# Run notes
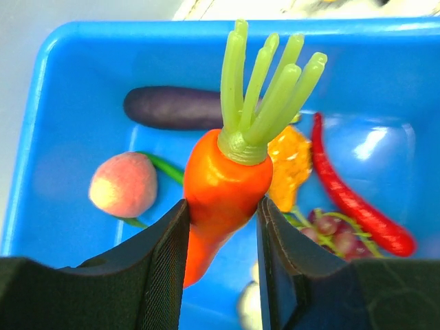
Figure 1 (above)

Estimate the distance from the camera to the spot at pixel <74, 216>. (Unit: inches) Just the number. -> 13.2
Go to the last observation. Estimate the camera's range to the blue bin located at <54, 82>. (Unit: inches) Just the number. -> 11.6
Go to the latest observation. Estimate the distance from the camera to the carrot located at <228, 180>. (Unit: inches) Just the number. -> 4.8
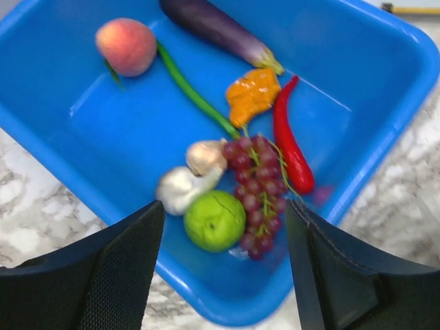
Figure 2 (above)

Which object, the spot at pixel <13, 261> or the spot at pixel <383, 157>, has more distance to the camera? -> spot at pixel <13, 261>
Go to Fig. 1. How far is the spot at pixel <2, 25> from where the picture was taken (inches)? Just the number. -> 10.6
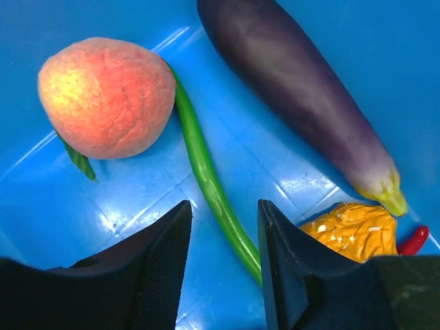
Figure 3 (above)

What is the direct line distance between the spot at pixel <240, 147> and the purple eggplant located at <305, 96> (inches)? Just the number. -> 2.4
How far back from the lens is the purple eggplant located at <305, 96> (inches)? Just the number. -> 6.9
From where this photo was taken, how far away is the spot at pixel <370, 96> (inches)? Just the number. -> 6.7
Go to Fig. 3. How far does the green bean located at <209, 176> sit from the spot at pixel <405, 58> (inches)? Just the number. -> 5.1
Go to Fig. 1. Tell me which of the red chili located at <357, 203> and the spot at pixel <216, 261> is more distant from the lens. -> spot at pixel <216, 261>
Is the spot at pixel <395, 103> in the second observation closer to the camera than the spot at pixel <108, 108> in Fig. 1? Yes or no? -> Yes.
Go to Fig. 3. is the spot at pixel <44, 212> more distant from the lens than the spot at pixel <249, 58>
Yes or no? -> Yes.
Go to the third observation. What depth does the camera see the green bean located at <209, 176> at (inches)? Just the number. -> 7.9
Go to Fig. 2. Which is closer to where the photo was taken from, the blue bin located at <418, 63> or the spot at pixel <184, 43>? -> blue bin located at <418, 63>
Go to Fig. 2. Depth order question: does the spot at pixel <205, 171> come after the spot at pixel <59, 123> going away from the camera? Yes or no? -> No.
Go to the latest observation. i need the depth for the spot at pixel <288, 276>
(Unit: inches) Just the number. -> 2.6
